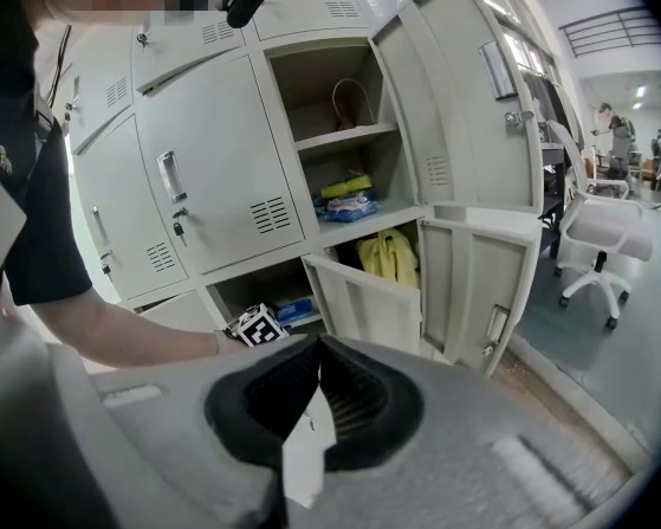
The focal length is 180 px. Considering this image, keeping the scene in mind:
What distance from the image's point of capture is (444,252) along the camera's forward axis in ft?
1.257

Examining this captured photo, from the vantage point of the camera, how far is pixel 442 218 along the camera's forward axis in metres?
0.385

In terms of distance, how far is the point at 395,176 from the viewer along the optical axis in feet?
1.682

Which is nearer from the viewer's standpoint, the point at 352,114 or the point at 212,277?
the point at 212,277

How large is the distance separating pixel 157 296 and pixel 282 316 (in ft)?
1.196

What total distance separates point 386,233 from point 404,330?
370mm

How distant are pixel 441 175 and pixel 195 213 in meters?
0.518

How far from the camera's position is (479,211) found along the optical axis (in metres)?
0.308

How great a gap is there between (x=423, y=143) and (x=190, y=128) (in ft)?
1.599

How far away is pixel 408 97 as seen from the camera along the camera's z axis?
0.273m

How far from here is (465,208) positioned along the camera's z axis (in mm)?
334

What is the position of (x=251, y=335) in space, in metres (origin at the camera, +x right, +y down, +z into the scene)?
(-0.147, 0.136, 0.308)

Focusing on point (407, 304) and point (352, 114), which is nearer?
point (407, 304)

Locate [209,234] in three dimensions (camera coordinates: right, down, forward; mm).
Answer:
(-255, -59, 326)

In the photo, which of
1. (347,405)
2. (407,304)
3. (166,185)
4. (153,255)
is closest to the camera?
(347,405)

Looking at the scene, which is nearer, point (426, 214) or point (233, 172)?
point (233, 172)

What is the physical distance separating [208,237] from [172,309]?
22.0cm

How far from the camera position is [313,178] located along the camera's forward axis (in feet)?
2.303

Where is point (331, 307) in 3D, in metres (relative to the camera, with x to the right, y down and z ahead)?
(0.003, 0.102, 0.426)

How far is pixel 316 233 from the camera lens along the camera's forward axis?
1.233 feet

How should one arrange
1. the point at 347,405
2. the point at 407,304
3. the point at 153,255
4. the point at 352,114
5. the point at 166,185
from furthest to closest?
the point at 352,114
the point at 153,255
the point at 166,185
the point at 407,304
the point at 347,405

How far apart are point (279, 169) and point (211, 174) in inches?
5.54

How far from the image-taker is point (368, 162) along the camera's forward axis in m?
0.646
